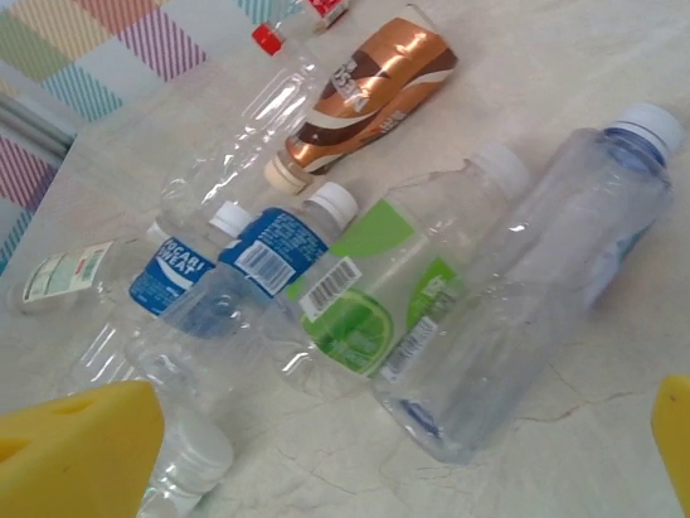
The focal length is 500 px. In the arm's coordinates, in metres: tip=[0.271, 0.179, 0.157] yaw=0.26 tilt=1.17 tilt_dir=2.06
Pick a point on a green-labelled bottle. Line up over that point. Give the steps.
Green-labelled bottle: pixel (378, 291)
Going straight down, the gripper lands at: (582, 501)
Offset right in the image ~ -0.065 m
Offset up in the image ~ 0.087 m
Image right, in the arm's axes = (cos(yaw), sin(yaw)) = (cos(0.26), sin(0.26)) = (0.966, 0.257)
Image up, in the arm's axes = (-sin(yaw), cos(yaw)) = (-0.257, 0.966)
Move = offset right * image right + offset up * image up = -0.065 * (0.966, 0.257) + 0.087 * (-0.257, 0.966) = (-0.085, 0.067) m
Goal = tip + move = (0.271, 0.179) + (-0.085, 0.067) = (0.186, 0.246) m
Length of the move = sqrt((-0.085)**2 + 0.067**2) = 0.108 m
Lined up before moving (within 0.02 m)? 0.108 >= 0.02, so no
